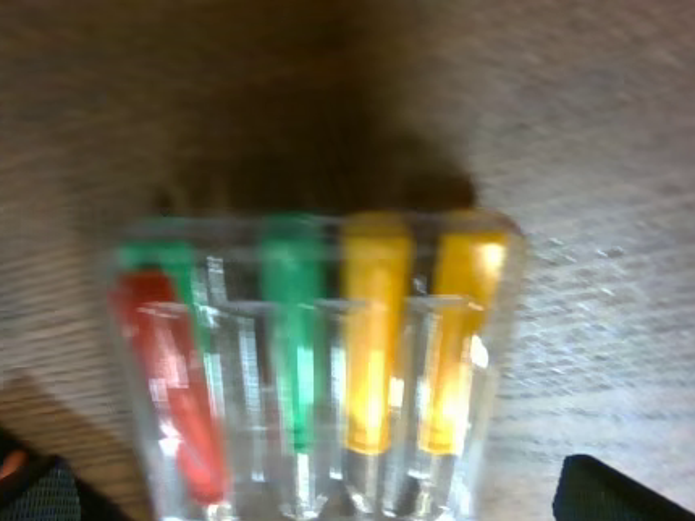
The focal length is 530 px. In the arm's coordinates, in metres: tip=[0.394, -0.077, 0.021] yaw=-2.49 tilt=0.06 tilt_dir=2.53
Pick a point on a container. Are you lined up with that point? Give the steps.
Container: at (311, 329)
Going straight down, the gripper lands at: (307, 437)
Error right in the picture ≈ 0.001 m
Error up in the picture ≈ 0.026 m
Picture right, in the arm's axes = (cos(yaw), sin(yaw)) = (cos(-2.49), sin(-2.49)) = (-0.795, -0.606)
Picture up, in the arm's axes = (-sin(yaw), cos(yaw)) = (0.606, -0.795)
Move = error right × picture right + error up × picture up = 0.001 × (-0.795, -0.606) + 0.026 × (0.606, -0.795) = (0.015, -0.021) m
Target = tip + move = (0.394, -0.077) + (0.015, -0.021) = (0.409, -0.098) m
Length of the move = √(0.015² + (-0.021)²) = 0.026 m
Lined up (within 0.02 m)? 0.026 ≥ 0.02, so no
